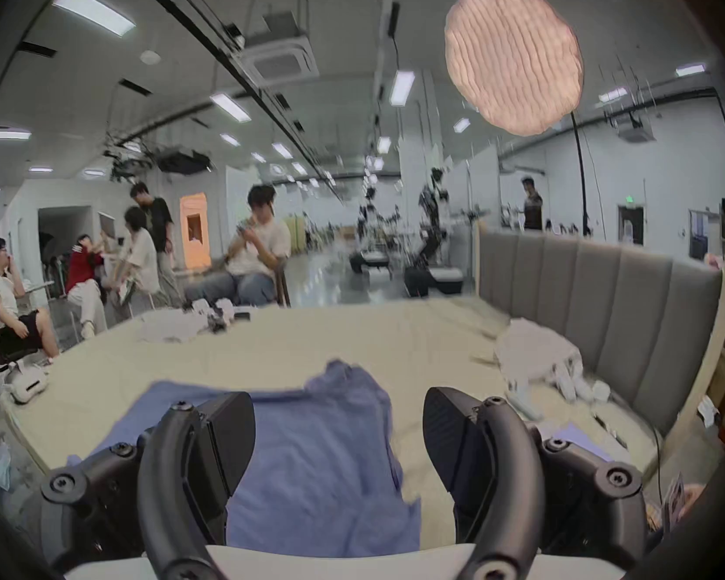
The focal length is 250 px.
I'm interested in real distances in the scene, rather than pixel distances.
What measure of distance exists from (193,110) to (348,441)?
20.747ft

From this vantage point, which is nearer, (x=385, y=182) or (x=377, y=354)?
(x=377, y=354)

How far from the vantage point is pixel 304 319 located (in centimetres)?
106.0

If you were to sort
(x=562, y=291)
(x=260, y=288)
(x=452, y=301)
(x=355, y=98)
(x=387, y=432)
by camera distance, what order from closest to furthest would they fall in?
(x=387, y=432) → (x=562, y=291) → (x=452, y=301) → (x=260, y=288) → (x=355, y=98)

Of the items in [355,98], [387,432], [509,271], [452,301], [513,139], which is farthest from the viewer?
[513,139]

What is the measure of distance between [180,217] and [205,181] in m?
1.391

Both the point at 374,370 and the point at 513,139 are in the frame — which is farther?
the point at 513,139

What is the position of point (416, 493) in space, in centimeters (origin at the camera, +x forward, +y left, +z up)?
(30.4, -9.3, -32.2)

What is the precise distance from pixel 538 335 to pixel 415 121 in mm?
6597

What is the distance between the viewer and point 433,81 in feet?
16.357

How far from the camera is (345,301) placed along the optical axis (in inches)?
120.17

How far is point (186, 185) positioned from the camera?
5.910m

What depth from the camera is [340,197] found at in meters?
7.746

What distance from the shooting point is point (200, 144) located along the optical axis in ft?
18.745

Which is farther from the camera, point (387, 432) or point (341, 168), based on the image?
point (341, 168)

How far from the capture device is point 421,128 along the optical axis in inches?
213.14

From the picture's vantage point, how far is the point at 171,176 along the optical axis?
5.638m

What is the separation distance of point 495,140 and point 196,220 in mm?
10244

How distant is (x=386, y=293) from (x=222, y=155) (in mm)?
7037

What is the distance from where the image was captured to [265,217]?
1747 millimetres

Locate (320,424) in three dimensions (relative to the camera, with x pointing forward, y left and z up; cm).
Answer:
(45.5, 8.1, -27.5)

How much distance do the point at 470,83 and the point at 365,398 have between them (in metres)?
1.635

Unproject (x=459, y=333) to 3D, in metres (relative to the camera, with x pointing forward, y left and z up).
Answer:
(0.850, -0.354, -0.159)
